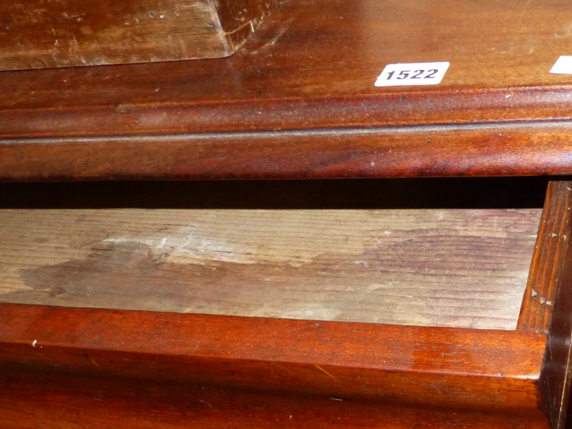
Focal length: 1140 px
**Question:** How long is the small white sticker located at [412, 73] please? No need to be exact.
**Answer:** 37mm

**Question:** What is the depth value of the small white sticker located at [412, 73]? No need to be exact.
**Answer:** 580mm

